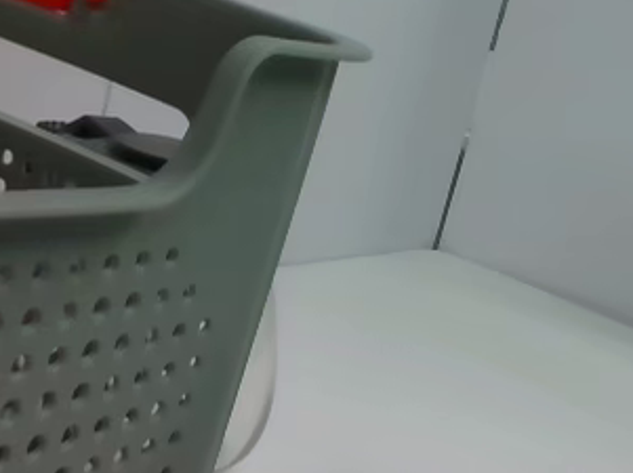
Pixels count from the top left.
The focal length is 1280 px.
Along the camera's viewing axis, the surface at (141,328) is 30.1 cm out.
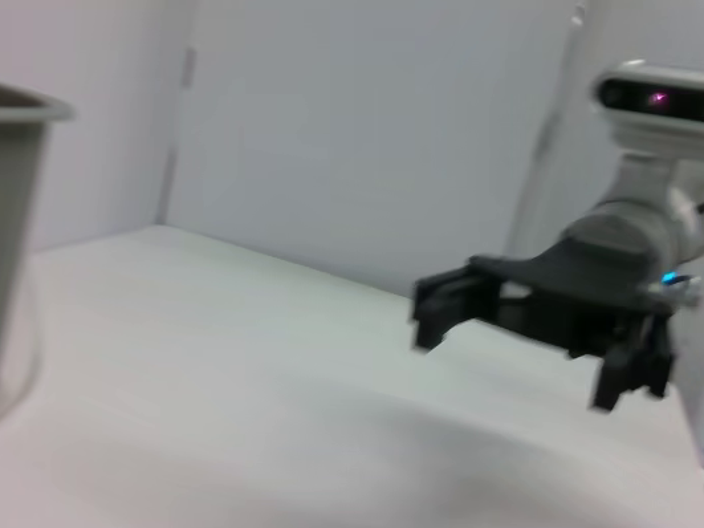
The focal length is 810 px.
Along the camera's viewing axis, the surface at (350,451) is 50.6 cm out.
